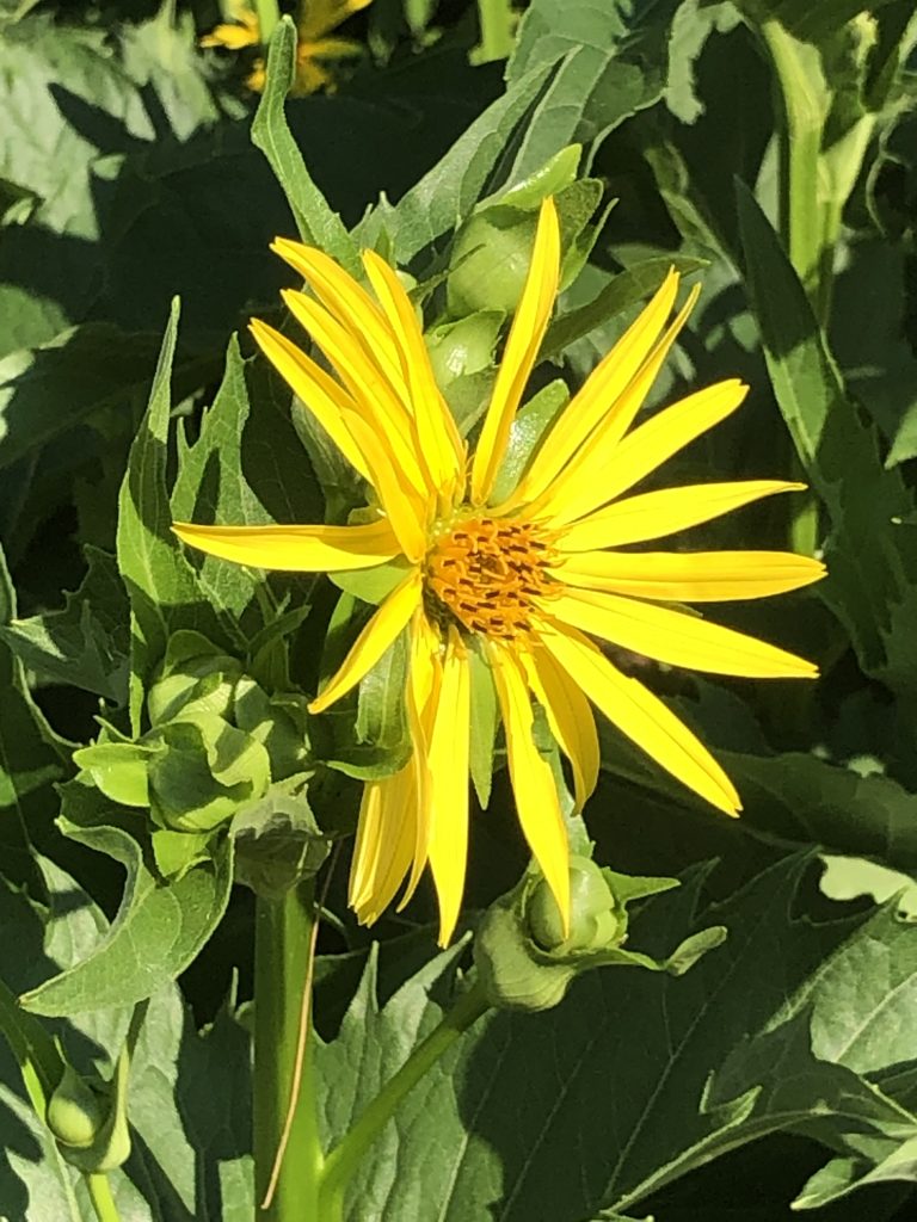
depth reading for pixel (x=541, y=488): 35.8 centimetres
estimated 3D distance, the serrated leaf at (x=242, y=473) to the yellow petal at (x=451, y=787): 6.1 centimetres
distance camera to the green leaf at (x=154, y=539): 33.3 centimetres
